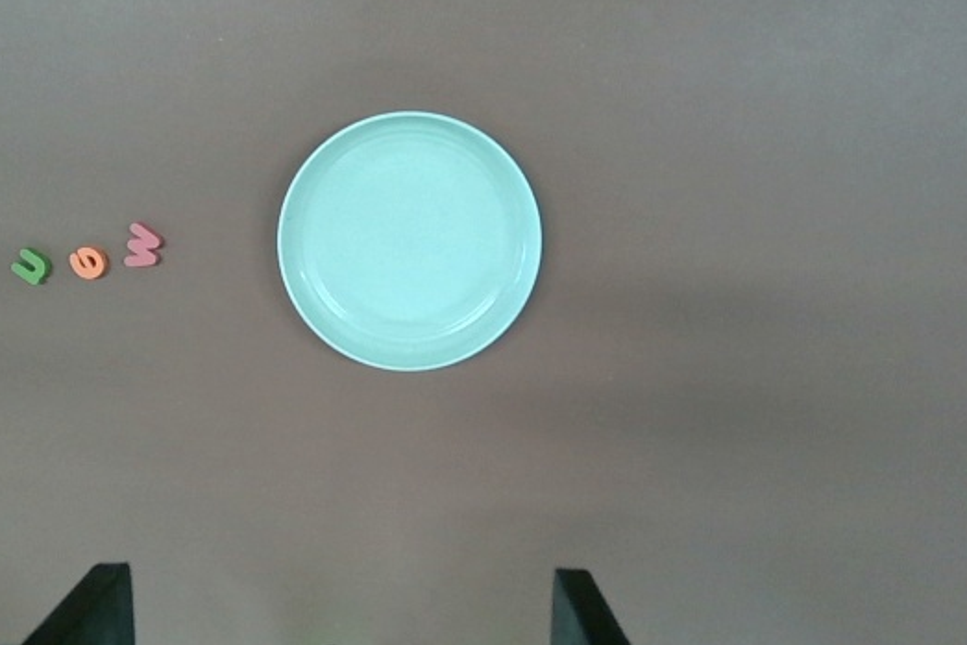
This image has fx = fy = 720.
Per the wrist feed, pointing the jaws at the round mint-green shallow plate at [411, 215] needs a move up.
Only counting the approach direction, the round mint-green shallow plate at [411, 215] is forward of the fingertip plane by 40.4 centimetres.
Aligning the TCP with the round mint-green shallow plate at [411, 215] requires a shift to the right.
